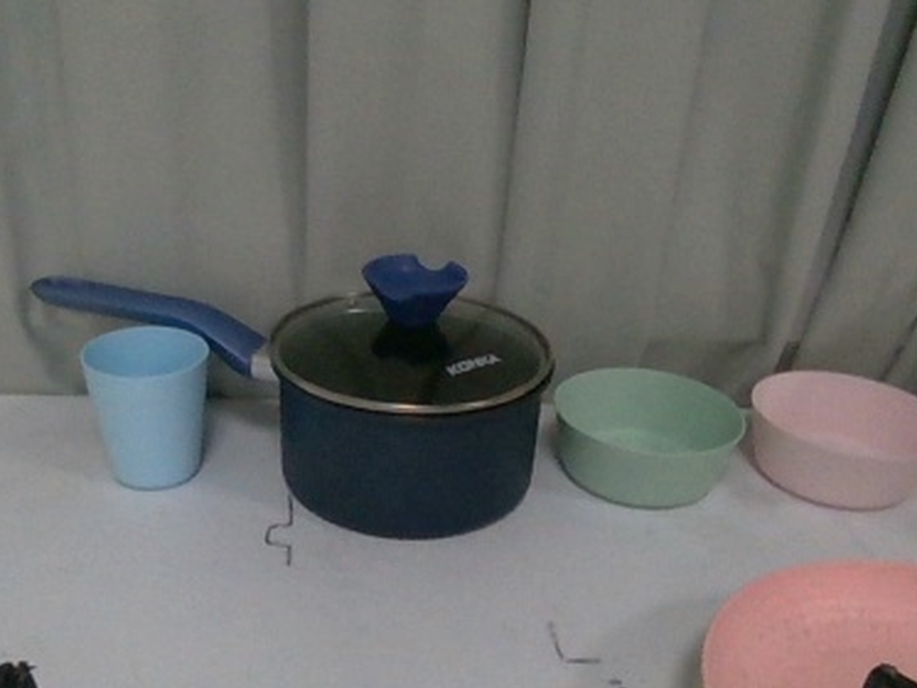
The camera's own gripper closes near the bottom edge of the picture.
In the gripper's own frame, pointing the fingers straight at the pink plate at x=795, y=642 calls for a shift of 21.4 centimetres right and 24.3 centimetres down.
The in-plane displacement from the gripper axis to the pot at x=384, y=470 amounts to 1.8 centimetres right and 20.7 centimetres down.
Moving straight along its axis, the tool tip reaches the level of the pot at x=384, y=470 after 39.6 centimetres.
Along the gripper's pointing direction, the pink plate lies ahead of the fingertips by 29.1 centimetres.
